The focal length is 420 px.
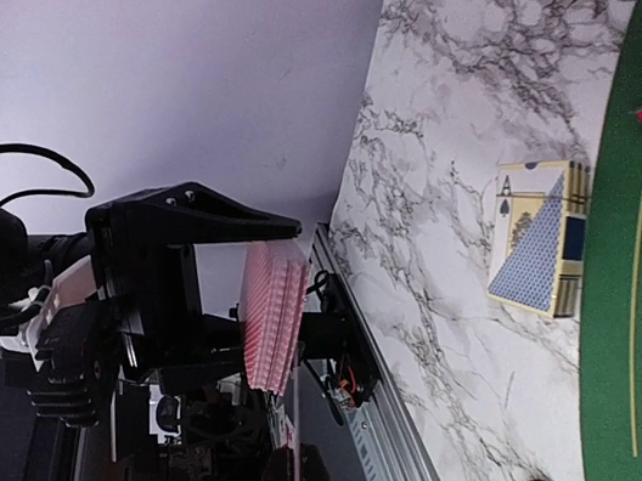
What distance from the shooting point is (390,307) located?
17.56 inches

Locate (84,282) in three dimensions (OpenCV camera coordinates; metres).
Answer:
(-0.117, 0.020, 0.184)

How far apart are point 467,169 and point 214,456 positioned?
323.4 centimetres

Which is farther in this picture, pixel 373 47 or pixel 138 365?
pixel 373 47

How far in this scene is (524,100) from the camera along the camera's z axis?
26.5cm

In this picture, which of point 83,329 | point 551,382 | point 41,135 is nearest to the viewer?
point 83,329

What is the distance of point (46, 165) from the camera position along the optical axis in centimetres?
54.8

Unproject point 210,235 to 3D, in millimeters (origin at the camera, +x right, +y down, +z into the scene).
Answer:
(-50, -3, 187)

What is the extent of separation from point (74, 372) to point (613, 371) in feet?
0.822

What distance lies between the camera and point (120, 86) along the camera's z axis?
515mm

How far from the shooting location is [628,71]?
17.8 centimetres

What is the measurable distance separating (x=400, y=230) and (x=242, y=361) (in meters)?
0.272

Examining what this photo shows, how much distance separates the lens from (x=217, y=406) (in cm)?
285.3

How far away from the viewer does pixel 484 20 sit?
30.3 centimetres

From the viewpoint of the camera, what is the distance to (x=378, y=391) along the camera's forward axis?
0.450m

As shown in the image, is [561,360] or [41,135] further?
[41,135]

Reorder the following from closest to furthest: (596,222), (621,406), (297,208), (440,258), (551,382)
(621,406)
(596,222)
(551,382)
(440,258)
(297,208)

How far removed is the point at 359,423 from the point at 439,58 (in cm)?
42.4

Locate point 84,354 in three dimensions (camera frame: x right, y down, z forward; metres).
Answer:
(-0.081, 0.039, 0.125)

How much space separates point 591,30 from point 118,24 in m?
0.531

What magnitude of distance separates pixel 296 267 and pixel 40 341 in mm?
101

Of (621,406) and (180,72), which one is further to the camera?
(180,72)

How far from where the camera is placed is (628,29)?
0.571 feet
